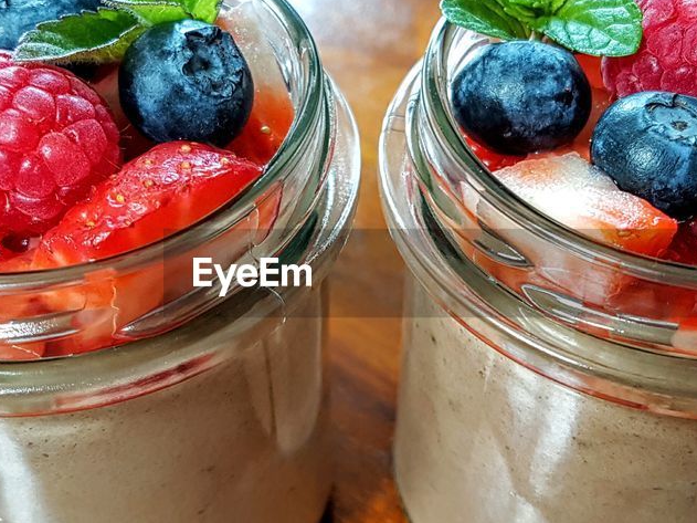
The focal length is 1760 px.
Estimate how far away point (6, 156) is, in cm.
18.8
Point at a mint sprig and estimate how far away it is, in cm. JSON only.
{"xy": [144, 1], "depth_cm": 20.1}
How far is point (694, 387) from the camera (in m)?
0.193
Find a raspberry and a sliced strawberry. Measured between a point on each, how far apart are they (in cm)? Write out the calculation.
Raspberry: pixel (12, 142), depth ≈ 18.8 cm
Sliced strawberry: pixel (134, 226), depth ≈ 18.7 cm
Offset across the image ≈ 1.6 cm
Depth offset = 18.8 - 18.7 = 0.1 cm
Distance = √(offset across the image² + depth offset²) = √(1.6² + 0.1²) = 1.6 cm
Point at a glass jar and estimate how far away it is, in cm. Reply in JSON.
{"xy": [81, 409], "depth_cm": 19.5}
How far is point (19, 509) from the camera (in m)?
0.213
